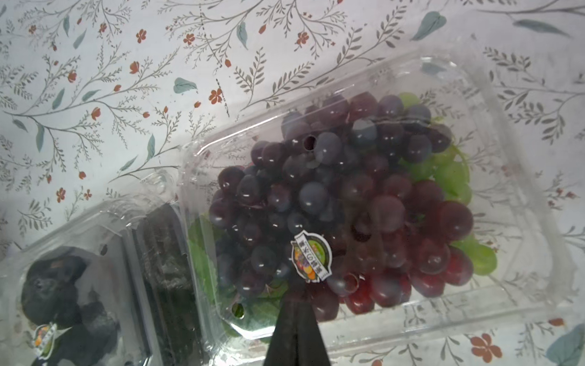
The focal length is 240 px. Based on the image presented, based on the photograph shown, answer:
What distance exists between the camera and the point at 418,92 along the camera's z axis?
0.21 metres

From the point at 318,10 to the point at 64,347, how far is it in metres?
0.34

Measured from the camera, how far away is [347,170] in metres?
0.14

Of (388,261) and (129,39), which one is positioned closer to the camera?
(388,261)

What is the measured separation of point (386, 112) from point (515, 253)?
144 mm

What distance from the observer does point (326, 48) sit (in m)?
0.23

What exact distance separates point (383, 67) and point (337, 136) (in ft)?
0.39

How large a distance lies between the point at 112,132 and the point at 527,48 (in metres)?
0.43

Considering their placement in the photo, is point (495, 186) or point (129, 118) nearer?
point (495, 186)

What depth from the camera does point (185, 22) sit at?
0.29 meters

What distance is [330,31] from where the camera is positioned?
0.774 ft

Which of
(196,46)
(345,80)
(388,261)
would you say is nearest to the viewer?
(388,261)

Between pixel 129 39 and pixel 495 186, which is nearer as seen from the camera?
pixel 495 186

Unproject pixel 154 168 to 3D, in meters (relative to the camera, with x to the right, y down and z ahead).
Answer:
(-0.157, -0.015, 0.271)

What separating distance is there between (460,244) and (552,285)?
0.330 ft

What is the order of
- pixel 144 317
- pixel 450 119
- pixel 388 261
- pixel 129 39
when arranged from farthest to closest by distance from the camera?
pixel 129 39
pixel 450 119
pixel 144 317
pixel 388 261

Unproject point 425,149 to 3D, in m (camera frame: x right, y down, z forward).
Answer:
(0.084, -0.020, 0.146)

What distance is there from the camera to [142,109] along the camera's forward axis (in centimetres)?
28.6

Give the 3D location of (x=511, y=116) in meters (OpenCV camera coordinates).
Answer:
(0.176, -0.050, 0.185)

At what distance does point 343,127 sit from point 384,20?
14.8 cm

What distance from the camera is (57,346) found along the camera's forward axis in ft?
0.53

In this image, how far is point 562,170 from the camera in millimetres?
172

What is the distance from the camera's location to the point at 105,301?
175 mm
